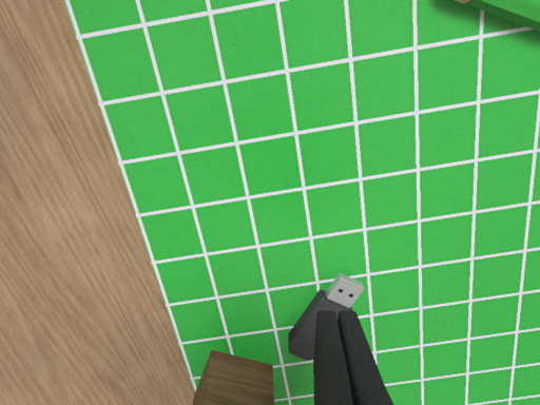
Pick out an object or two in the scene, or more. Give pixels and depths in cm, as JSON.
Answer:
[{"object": "USB stick", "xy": [323, 300], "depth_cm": 17.2}]

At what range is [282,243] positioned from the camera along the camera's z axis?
0.169 meters

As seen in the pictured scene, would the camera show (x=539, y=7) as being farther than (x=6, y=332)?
No

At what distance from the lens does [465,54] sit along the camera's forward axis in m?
0.141

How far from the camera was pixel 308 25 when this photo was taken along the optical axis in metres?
0.136

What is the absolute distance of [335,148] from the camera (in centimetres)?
15.3

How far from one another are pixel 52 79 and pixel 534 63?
0.561 feet

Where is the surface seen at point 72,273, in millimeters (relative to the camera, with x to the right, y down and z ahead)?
(-85, 31, 173)

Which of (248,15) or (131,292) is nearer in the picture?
(248,15)

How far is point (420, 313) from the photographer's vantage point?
0.186 meters

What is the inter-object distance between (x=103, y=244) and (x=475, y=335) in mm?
175

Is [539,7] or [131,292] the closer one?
[539,7]

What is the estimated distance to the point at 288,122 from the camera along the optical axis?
14.9 centimetres

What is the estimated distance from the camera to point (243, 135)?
15.1 centimetres

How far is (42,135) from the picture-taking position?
5.88 inches

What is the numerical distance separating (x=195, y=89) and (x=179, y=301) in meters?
0.093

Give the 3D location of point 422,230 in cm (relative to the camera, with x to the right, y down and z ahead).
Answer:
(6.4, 1.2, 16.8)

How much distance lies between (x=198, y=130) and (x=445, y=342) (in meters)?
0.152
